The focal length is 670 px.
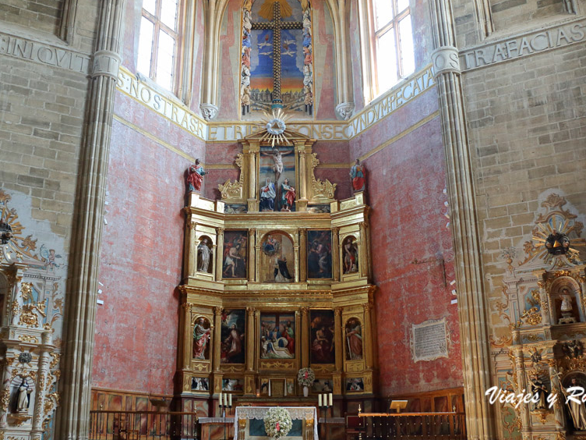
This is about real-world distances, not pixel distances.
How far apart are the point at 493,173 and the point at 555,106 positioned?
6.19ft

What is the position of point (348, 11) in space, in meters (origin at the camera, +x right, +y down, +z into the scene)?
(1.75, -6.58, 21.27)

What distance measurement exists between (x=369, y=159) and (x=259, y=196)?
11.0 ft

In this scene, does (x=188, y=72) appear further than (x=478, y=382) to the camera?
Yes

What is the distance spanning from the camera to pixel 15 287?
43.7ft

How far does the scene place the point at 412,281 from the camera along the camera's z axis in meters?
17.0

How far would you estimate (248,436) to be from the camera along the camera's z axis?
14.1 m

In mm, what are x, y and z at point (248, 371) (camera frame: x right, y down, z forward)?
(-1181, 4049, 17993)

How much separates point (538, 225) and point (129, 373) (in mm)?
9830

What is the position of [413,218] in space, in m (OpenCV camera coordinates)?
(3.06, -0.03, 17.29)

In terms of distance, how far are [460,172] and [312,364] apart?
6.74m

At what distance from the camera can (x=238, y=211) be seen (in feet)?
64.4

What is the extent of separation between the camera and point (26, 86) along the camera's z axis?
1485 cm

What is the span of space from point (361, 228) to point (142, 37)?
8277 mm

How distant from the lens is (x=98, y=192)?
1481 cm

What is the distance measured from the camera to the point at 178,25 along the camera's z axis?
20.6m

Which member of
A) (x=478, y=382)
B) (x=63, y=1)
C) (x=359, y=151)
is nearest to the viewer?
(x=478, y=382)

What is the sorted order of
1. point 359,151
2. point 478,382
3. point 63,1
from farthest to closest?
point 359,151 → point 63,1 → point 478,382

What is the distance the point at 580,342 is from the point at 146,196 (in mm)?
10797

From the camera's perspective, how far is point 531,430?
12.8m

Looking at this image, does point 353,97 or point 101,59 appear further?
point 353,97

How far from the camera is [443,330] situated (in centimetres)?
1584
